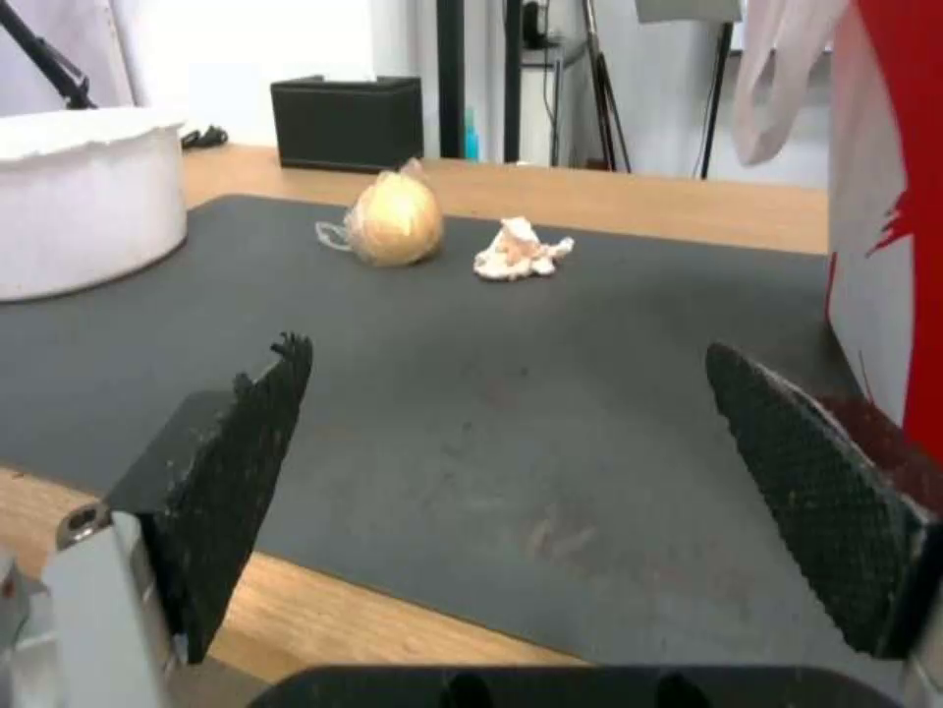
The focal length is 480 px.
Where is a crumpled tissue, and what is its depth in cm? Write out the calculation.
Location: (521, 249)
Edge pixels: (491, 242), (555, 270)
Size in pixels = sqrt((555 - 491)^2 + (270 - 242)^2) = 70 px
True size: about 6.1 cm
Distance from the camera = focal length * true size / size in pixels = 480 * 6.1 / 70 = 41.8 cm
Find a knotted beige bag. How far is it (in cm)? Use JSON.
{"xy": [394, 219], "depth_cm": 43.9}
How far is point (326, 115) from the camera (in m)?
0.720
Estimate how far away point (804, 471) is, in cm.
8.9
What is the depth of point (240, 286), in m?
0.424
